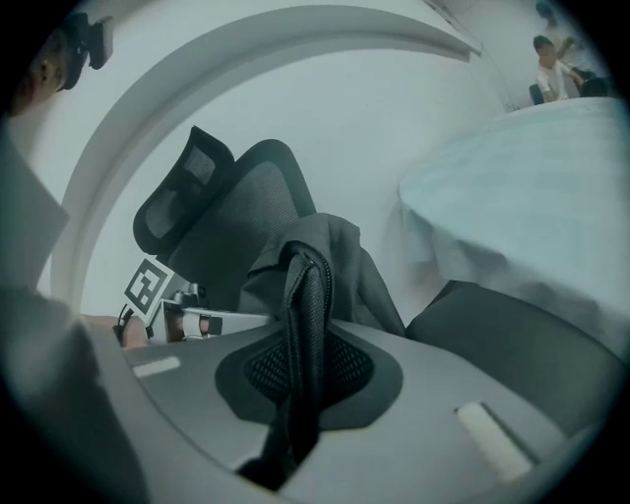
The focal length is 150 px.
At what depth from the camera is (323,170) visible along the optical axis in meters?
0.418

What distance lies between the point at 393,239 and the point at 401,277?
0.477 ft

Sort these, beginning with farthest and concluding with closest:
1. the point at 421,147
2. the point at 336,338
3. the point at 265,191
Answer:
the point at 421,147 > the point at 265,191 > the point at 336,338

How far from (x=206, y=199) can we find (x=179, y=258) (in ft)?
0.618

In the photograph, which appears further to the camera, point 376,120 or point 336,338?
point 376,120

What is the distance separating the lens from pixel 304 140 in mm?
394

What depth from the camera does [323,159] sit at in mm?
413

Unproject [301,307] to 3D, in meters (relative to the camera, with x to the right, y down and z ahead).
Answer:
(-0.009, 0.036, 0.089)

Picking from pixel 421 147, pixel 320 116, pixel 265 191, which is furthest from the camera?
pixel 421 147

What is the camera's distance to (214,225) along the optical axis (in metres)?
0.304

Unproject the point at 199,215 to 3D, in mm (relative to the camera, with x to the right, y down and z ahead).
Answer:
(-277, -81, 296)

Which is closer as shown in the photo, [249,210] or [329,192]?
[249,210]

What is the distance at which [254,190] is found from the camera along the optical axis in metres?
0.278

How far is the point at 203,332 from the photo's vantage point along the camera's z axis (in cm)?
12.5

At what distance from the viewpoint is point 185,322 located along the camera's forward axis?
0.124m

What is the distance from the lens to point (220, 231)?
30.7cm

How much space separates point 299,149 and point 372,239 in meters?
0.367

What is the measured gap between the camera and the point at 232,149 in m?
0.360

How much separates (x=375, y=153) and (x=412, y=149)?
17.7 centimetres

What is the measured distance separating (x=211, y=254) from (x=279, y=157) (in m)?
0.276

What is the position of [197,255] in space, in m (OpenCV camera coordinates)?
(-0.305, 0.016, 0.323)

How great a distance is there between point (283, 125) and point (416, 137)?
20.19 inches

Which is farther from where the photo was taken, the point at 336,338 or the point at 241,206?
the point at 241,206
